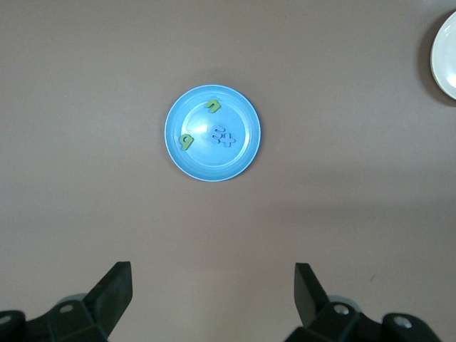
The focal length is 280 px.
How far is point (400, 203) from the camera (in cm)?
60.4
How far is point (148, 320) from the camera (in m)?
0.642
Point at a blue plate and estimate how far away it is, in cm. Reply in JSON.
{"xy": [212, 131], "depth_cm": 58.8}
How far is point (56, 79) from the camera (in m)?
0.587
